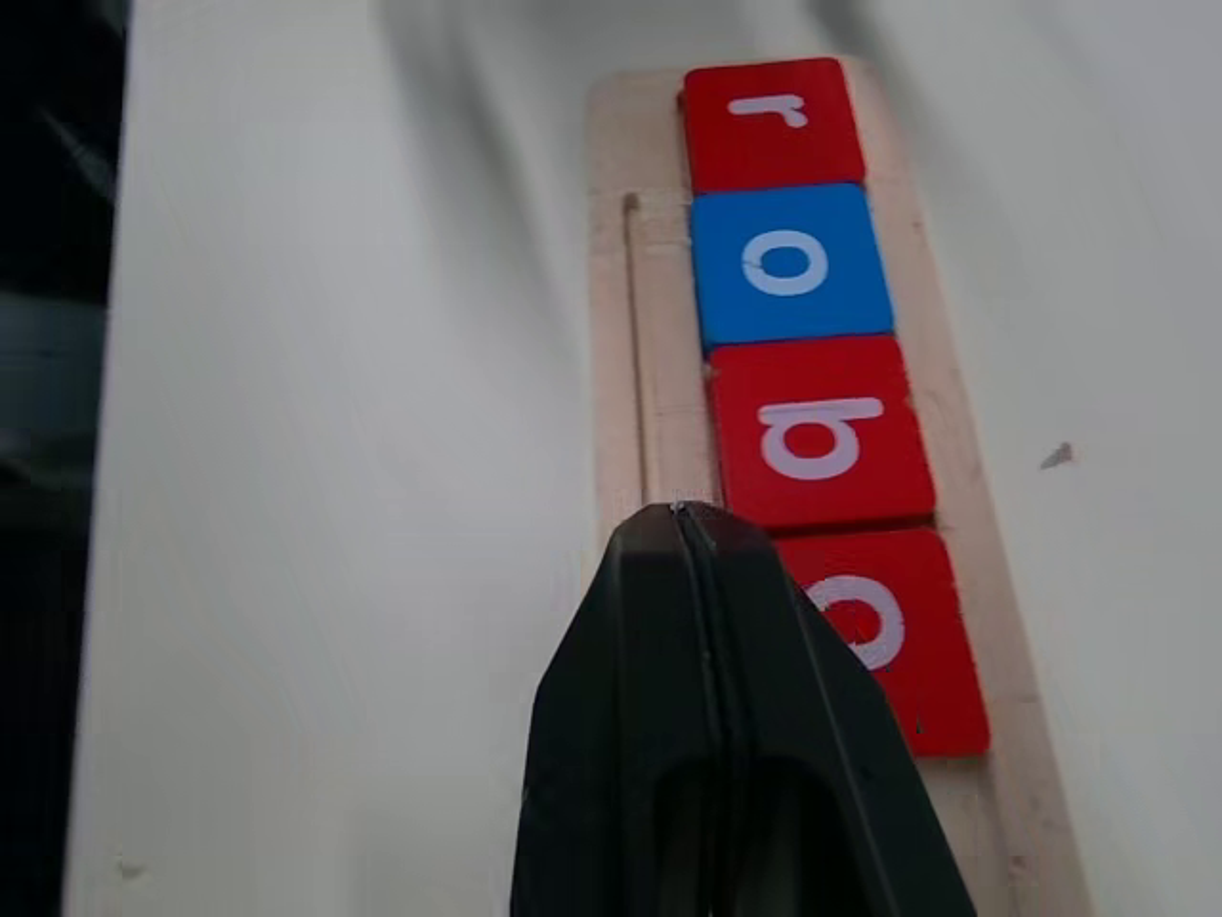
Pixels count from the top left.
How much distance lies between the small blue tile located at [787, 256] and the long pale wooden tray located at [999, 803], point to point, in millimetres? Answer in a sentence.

Measured point to point, the small blue tile located at [787, 256] and the long pale wooden tray located at [999, 803] are 94 mm apart.

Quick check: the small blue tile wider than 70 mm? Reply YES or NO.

NO

